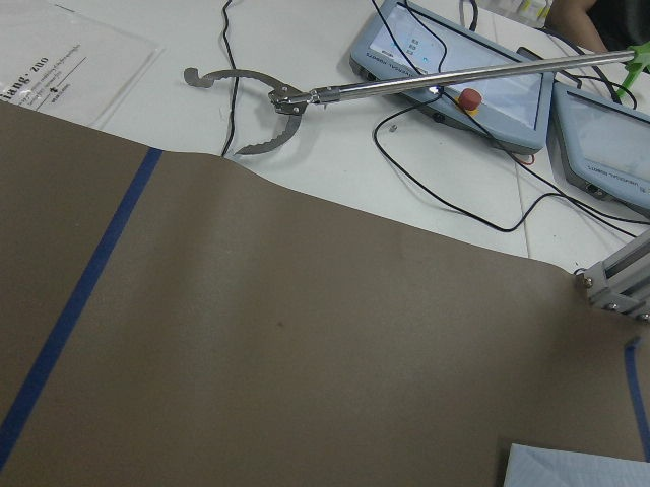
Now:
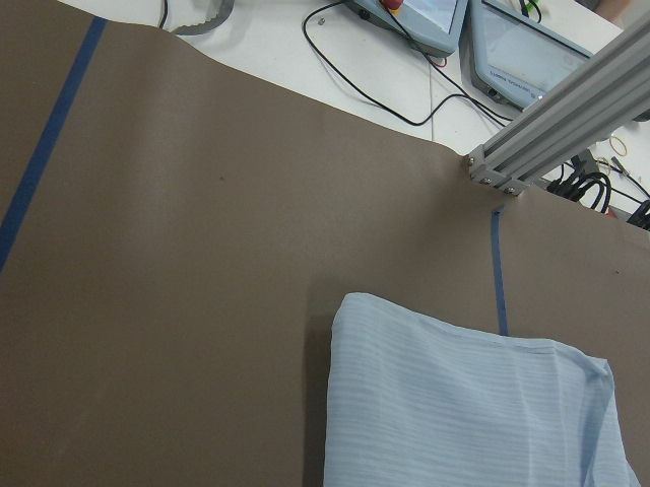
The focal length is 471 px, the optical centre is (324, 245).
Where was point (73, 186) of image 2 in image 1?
[104, 347]
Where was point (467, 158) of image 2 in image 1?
[583, 278]
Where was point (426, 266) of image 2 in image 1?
[546, 430]
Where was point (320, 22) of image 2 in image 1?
[392, 129]
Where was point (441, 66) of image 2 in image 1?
[528, 164]
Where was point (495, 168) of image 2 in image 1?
[622, 292]
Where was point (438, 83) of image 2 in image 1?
[527, 183]
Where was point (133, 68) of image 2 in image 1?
[186, 201]
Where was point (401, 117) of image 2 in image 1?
[489, 223]
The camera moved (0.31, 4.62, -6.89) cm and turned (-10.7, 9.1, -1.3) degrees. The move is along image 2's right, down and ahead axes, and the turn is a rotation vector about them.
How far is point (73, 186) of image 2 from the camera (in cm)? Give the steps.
Match in image 1: (104, 347)
Lens distortion: small
Corrected for the turn = (104, 347) rotated by (10.7, -9.1, 1.3) degrees = (10, 256)
Parallax in y = 256 - 186 = 70 px
Pixels from centre = 256 - 245 = 11 px
Depth = (focal length × move down - pixels from centre × move ahead) / parallax = (471 × 4.62 - 11 × (-6.89)) / 70 = (2176.02 - (-75.79)) / 70 = 2251.81 / 70 = 32.2 cm
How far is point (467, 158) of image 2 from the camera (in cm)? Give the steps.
Match in image 1: (583, 278)
Lens distortion: small
Corrected for the turn = (583, 278) rotated by (10.7, -9.1, 1.3) degrees = (493, 195)
Parallax in y = 195 - 158 = 37 px
Pixels from centre = 195 - 245 = -50 px
Depth = (focal length × move down - pixels from centre × move ahead) / parallax = (471 × 4.62 - (-50) × (-6.89)) / 37 = (2176.02 - 344.5) / 37 = 1831.52 / 37 = 49.5 cm
